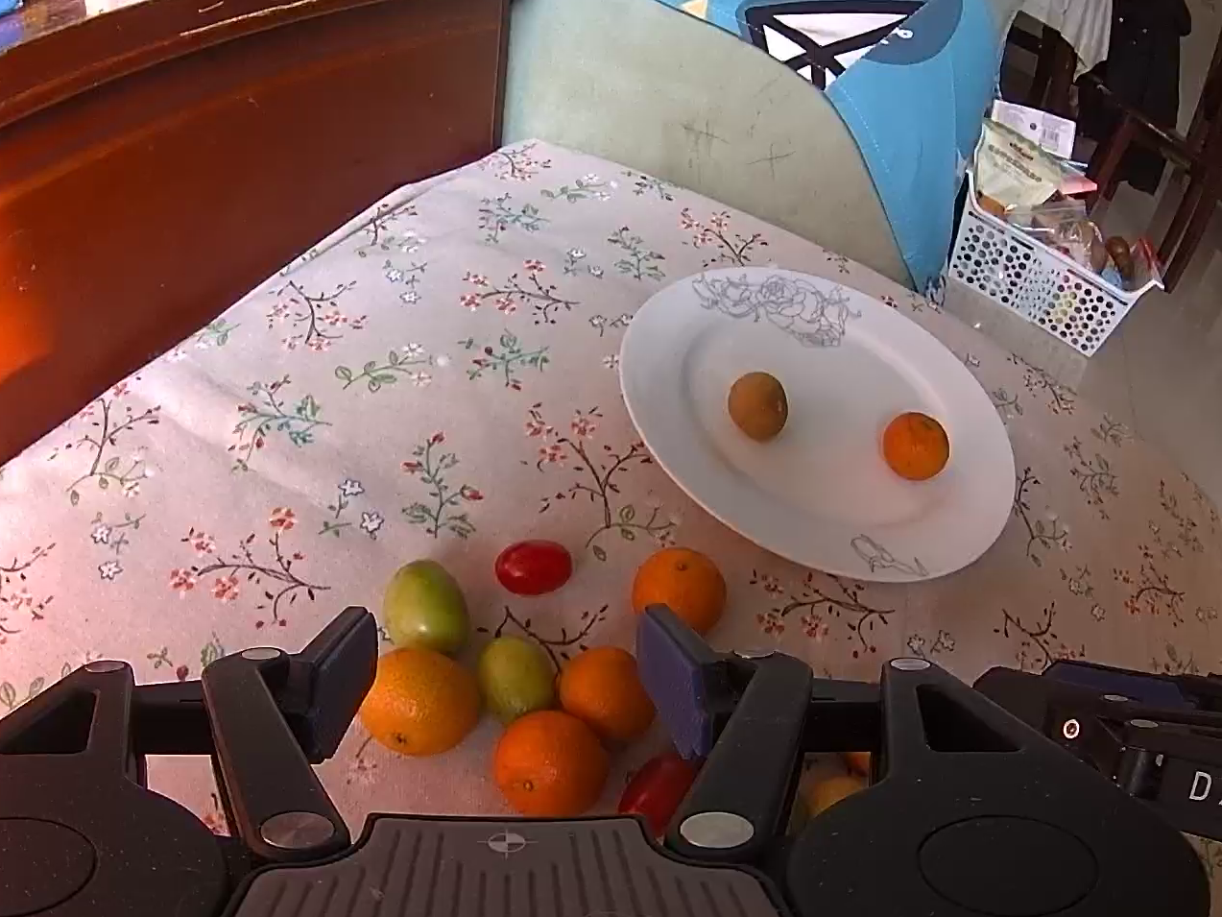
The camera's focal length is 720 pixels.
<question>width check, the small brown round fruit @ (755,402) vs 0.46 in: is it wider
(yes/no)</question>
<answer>yes</answer>
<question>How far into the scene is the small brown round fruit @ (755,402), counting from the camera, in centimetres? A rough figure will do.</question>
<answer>About 29 cm from the camera.</answer>
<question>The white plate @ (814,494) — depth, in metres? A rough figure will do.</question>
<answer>Estimated at 0.28 m.</answer>
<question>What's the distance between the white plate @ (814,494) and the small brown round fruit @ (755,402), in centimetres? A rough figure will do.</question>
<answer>Best guess: 5 cm.</answer>
